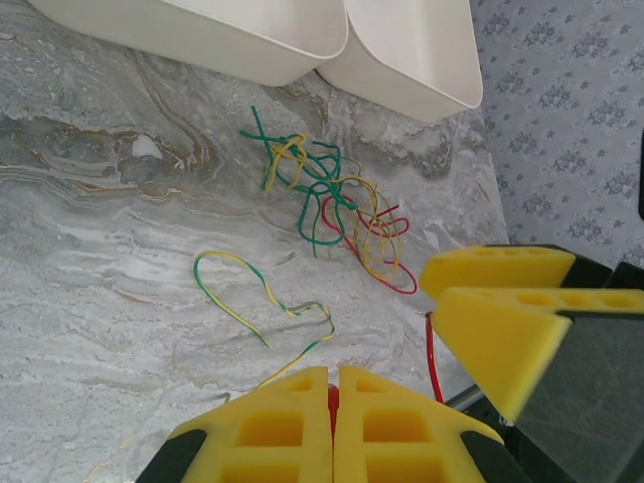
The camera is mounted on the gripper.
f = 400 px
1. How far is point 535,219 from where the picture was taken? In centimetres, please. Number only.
70
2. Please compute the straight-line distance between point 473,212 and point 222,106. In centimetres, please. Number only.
42
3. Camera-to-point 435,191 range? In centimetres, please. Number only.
55
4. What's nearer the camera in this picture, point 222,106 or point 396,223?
point 222,106
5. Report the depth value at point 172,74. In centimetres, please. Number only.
32
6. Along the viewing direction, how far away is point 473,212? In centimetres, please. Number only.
61
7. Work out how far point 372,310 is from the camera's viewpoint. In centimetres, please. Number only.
43
